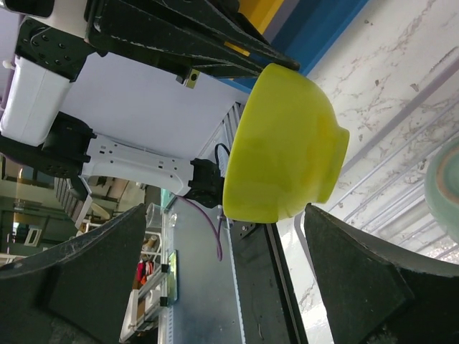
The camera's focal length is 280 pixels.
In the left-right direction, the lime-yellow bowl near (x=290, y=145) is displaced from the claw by 36 mm to the right.
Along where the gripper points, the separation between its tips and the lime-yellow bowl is 29 mm.
